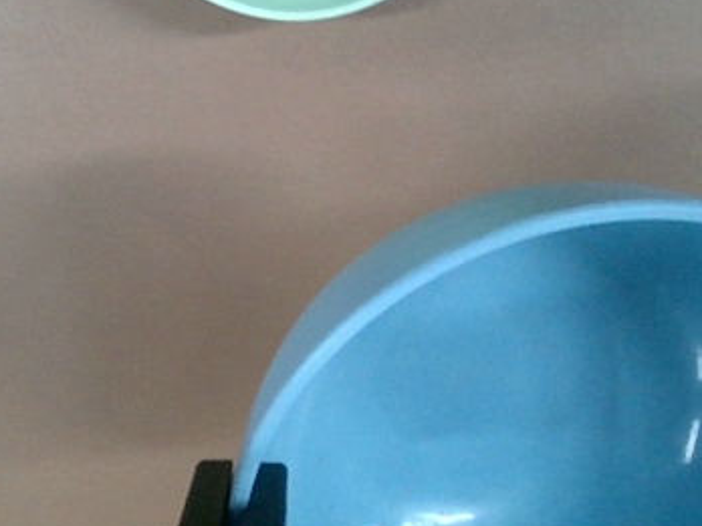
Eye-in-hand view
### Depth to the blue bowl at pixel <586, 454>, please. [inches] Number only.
8.1

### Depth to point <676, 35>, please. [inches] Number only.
13.3

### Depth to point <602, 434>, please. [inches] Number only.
8.0

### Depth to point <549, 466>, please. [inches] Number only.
8.1

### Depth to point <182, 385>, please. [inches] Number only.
14.2

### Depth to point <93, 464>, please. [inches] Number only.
14.5

